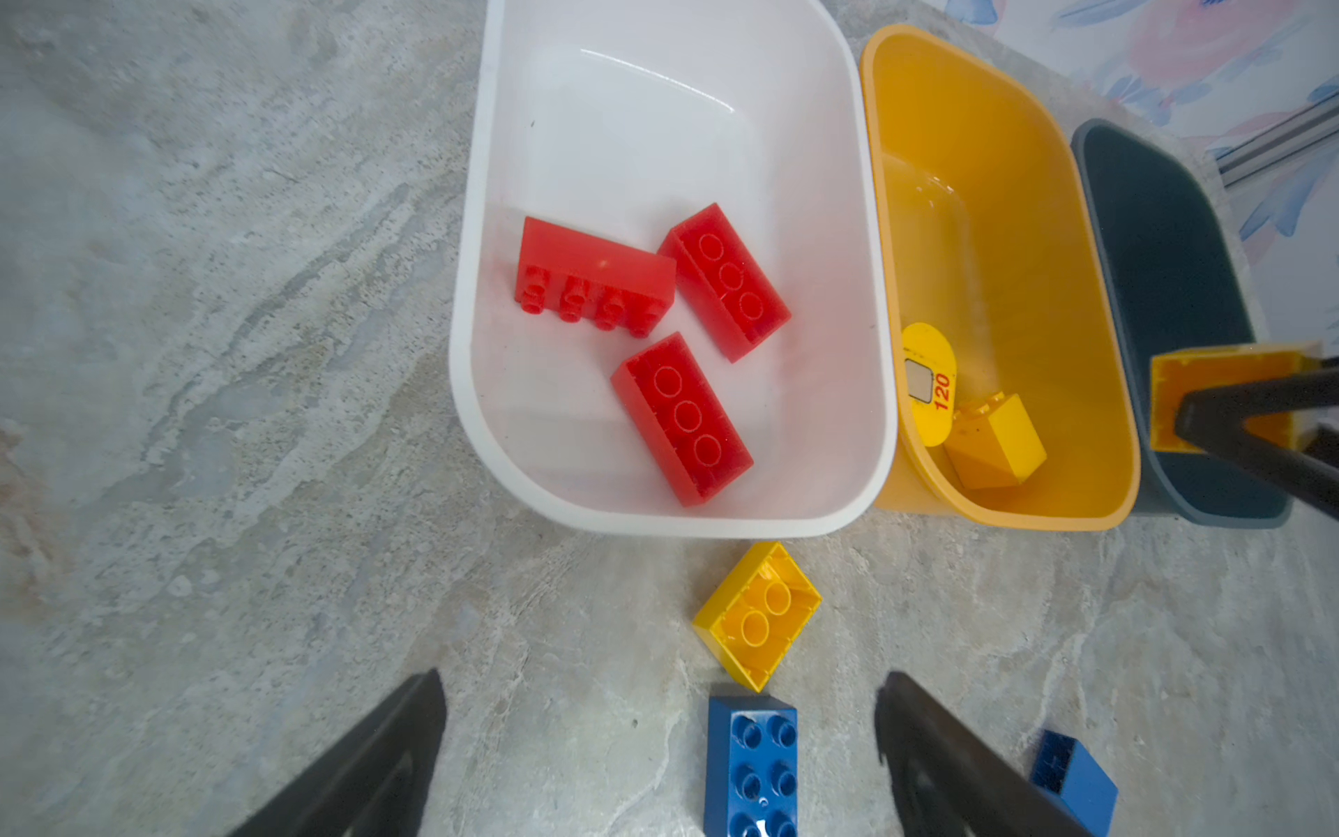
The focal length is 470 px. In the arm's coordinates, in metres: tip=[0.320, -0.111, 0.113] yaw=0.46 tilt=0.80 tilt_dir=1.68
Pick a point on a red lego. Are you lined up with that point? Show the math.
Red lego: at (667, 396)
Going straight down, the gripper lands at: (567, 635)
Offset right in the picture: about 0.033 m
Offset up in the picture: about 0.089 m
Picture right, in the arm's axes = (cos(yaw), sin(yaw)) = (cos(0.46), sin(0.46)) = (0.896, 0.444)
Picture up, in the arm's axes = (-sin(yaw), cos(yaw)) = (-0.444, 0.896)
Move = offset right * picture right + offset up * picture up = 0.033 * (0.896, 0.444) + 0.089 * (-0.444, 0.896) = (-0.010, 0.094) m
New position = tip + move = (0.320, -0.111) + (-0.010, 0.094) = (0.310, -0.017) m
Distance to move = sqrt((-0.010)^2 + 0.094^2) = 0.095 m
Lined up (within 0.02 m)? 0.095 >= 0.02, so no
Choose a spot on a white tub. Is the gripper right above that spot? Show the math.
White tub: at (653, 109)
Going straight down, the gripper lands at: (567, 635)
Offset right in the picture: about 0.032 m
Offset up in the picture: about 0.247 m
Picture right, in the arm's axes = (cos(yaw), sin(yaw)) = (cos(0.46), sin(0.46)) = (0.896, 0.444)
Picture up, in the arm's axes = (-sin(yaw), cos(yaw)) = (-0.444, 0.896)
Move = offset right * picture right + offset up * picture up = 0.032 * (0.896, 0.444) + 0.247 * (-0.444, 0.896) = (-0.081, 0.236) m
New position = tip + move = (0.320, -0.111) + (-0.081, 0.236) = (0.239, 0.125) m
Distance to move = sqrt((-0.081)^2 + 0.236^2) = 0.250 m
Lined up (within 0.02 m)? 0.250 >= 0.02, so no
